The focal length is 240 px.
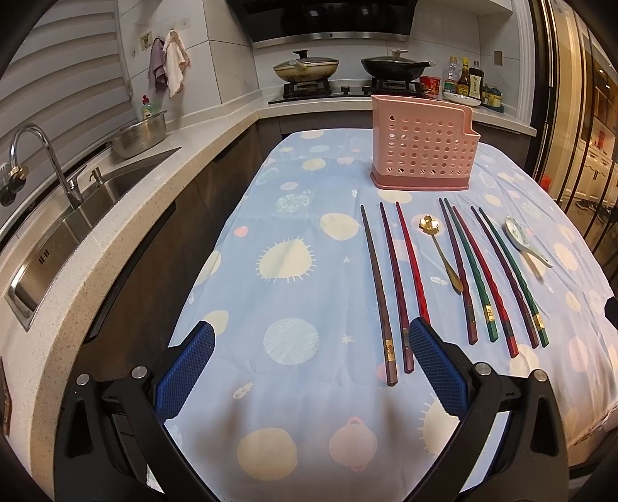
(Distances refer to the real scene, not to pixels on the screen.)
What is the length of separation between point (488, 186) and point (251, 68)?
133.9 centimetres

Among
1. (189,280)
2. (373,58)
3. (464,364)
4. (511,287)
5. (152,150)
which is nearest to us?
(464,364)

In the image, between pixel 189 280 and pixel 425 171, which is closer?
pixel 425 171

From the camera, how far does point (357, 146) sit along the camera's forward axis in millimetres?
502

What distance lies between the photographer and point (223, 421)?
5.74 inches

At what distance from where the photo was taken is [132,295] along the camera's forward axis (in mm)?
289

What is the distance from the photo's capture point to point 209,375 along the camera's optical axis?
17.6 cm

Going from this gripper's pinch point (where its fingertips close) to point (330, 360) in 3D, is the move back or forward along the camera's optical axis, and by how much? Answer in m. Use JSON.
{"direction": "forward", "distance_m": 0.050}

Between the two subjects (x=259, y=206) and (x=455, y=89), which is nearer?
(x=259, y=206)

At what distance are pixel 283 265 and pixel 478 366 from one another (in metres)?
0.22

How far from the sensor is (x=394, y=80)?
87.1 centimetres

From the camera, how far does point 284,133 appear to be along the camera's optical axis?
2.862ft

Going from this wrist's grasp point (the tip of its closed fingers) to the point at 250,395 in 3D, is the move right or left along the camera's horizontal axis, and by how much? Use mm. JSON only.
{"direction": "left", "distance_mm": 47}

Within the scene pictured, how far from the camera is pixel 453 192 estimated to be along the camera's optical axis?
1.125ft

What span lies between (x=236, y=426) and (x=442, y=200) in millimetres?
391

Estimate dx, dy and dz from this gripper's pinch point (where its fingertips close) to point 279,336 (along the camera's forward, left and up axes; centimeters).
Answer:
(7.1, 2.7, -4.2)

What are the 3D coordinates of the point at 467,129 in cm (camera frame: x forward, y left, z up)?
(30.9, -27.7, 21.3)

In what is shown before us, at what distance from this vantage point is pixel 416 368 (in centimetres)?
16.4

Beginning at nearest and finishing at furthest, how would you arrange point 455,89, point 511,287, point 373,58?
point 511,287 → point 373,58 → point 455,89

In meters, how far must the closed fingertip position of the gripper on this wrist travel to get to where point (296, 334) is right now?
0.08

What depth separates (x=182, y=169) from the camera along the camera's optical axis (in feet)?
1.31

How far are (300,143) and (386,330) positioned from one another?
1.645 ft

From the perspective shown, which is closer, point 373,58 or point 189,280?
point 189,280

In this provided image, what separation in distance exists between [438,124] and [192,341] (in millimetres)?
381

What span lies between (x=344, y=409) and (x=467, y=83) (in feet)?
4.96

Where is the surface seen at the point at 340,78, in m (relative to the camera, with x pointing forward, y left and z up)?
(1.131, -0.181, 1.022)

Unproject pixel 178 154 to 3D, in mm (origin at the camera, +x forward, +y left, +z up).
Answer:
(480, 317, 233)
